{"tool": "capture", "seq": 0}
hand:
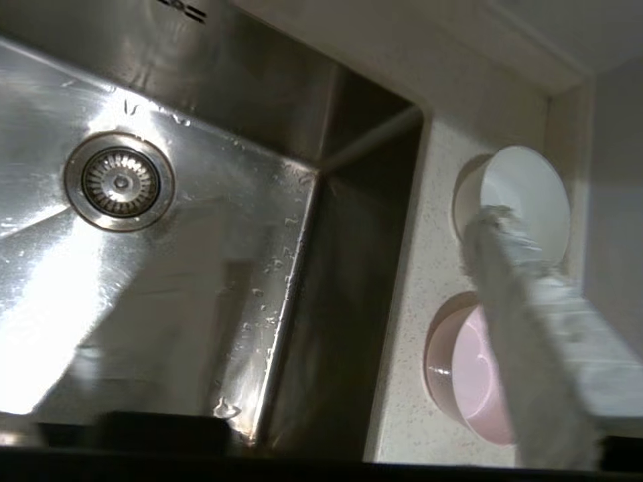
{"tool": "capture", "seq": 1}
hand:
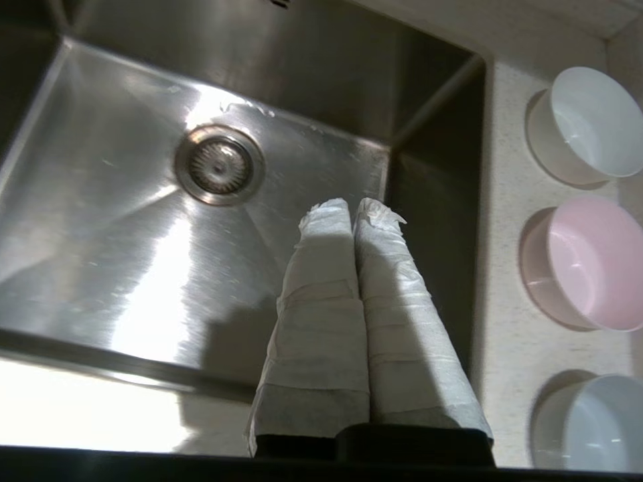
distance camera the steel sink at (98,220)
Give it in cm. 51.1 centimeters
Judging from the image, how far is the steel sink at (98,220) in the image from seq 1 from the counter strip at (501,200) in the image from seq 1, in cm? 45.3 centimeters
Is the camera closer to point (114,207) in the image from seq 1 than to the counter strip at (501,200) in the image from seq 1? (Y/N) N
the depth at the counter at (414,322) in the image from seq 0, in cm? 38.5 centimeters
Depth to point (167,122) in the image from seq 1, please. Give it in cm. 57.5 centimeters
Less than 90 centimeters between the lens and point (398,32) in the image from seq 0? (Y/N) Y
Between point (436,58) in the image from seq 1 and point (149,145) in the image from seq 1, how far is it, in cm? 37.3 centimeters
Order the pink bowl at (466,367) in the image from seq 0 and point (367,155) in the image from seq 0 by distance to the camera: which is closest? The pink bowl at (466,367) in the image from seq 0
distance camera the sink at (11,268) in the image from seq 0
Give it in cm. 43.6 centimeters
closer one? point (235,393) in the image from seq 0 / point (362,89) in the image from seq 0 Point (362,89) in the image from seq 0
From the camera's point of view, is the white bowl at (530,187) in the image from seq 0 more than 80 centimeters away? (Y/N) N
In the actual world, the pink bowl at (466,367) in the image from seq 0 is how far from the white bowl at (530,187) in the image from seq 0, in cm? 19.1 centimeters
